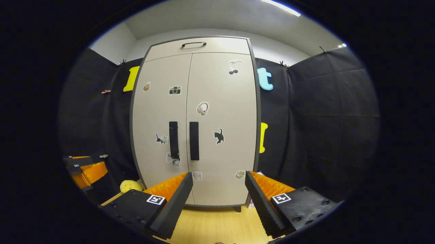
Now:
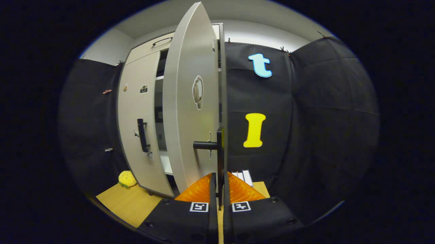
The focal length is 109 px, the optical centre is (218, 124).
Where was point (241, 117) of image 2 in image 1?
hidden
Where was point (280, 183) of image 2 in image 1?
hidden
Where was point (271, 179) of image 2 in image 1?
hidden
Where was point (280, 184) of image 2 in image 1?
hidden
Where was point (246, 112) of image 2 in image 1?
hidden
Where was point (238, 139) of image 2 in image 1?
hidden
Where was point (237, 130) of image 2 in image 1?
hidden
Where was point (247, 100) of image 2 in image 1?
hidden
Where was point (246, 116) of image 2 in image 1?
hidden
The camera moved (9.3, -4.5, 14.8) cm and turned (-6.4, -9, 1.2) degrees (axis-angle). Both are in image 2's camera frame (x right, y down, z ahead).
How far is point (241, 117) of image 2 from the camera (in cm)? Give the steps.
In image 1: hidden, so can't triangulate
Estimated depth ~ 67.8 cm
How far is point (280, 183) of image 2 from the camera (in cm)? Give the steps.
In image 1: hidden, so can't triangulate
Estimated depth ~ 71.0 cm
